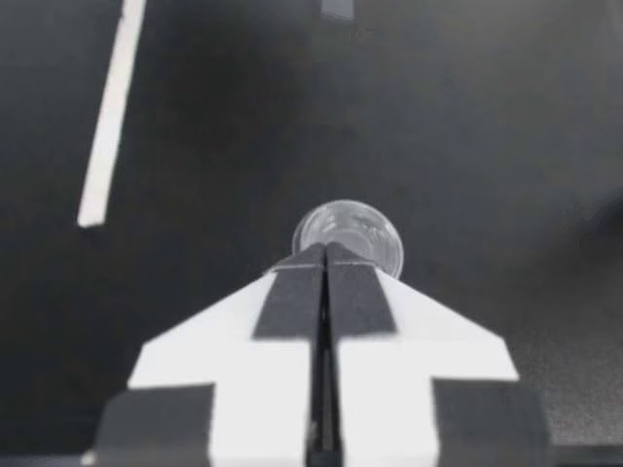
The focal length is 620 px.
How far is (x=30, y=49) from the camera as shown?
10.81 inches

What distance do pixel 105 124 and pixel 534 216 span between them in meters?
0.212

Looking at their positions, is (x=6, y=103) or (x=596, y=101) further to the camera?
(x=596, y=101)

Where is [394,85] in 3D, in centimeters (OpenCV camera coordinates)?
(3.4, -7.7, 32.8)

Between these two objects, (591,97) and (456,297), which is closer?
(456,297)

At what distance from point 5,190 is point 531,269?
237mm

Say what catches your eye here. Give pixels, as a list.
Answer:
- cup [349,231]

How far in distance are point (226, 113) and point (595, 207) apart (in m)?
0.200

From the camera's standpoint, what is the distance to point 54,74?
27.3 centimetres

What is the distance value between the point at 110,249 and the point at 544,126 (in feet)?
0.783

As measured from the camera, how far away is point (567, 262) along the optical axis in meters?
0.312

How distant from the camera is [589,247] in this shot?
32.0 centimetres

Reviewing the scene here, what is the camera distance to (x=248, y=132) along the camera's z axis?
28.9 centimetres

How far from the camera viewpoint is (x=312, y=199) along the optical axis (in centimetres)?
28.5

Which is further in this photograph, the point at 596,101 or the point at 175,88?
the point at 596,101

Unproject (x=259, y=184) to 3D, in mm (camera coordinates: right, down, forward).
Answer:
(-32, -21, 279)

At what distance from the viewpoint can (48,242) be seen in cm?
24.2

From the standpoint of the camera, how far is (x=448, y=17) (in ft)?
1.189
